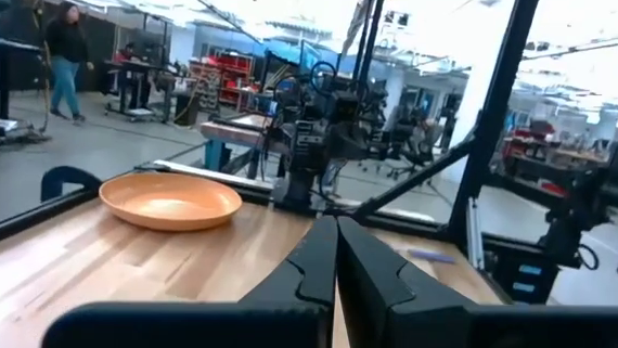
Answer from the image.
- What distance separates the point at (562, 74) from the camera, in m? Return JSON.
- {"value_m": 4.512}
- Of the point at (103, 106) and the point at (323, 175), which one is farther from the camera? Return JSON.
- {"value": "point at (103, 106)"}
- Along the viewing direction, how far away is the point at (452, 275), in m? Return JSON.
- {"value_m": 0.635}
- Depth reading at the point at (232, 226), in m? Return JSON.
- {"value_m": 0.659}
